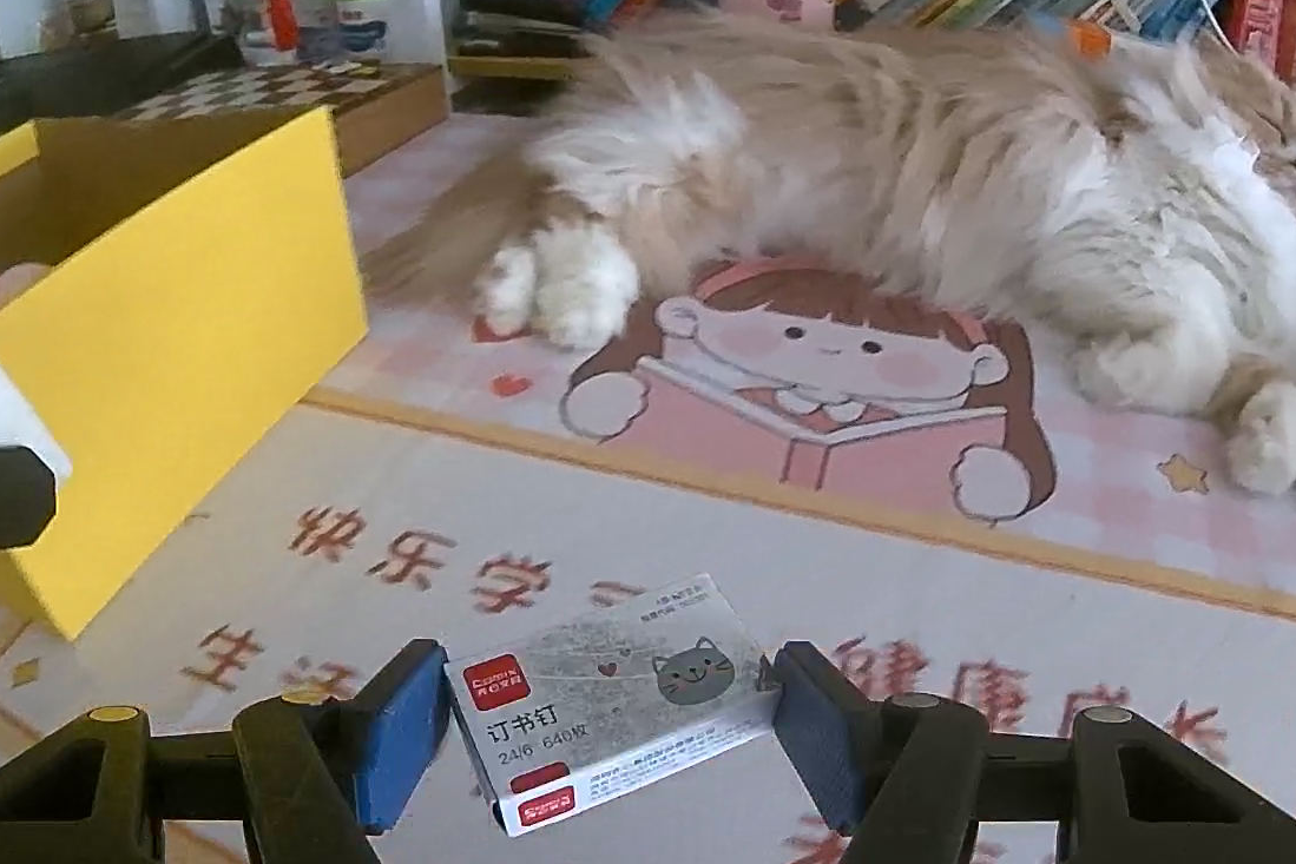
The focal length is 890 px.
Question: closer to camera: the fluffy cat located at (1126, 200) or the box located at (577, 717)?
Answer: The box

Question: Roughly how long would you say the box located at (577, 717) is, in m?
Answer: 0.048 m

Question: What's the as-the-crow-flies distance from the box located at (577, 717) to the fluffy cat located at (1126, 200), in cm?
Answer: 38.3 cm

